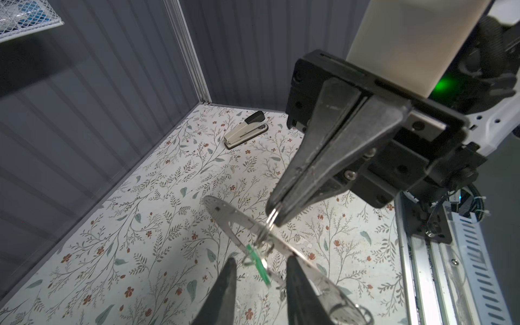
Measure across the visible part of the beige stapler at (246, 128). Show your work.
Actual size ≈ 14.2 cm
Edge pixels: (224, 140), (264, 120)
Apparent size = √((264 - 224)² + (140 - 120)²) = 45 px
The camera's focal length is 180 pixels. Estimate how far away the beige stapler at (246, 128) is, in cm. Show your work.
Depth = focal length · actual size / apparent size = 180 · 14.2 / 45 = 56.8 cm
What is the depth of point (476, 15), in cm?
7.6
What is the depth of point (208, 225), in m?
0.42
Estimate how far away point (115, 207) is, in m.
0.48
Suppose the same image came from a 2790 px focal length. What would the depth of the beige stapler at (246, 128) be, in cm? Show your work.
Depth = focal length · actual size / apparent size = 2790 · 14.2 / 45 = 880.4 cm
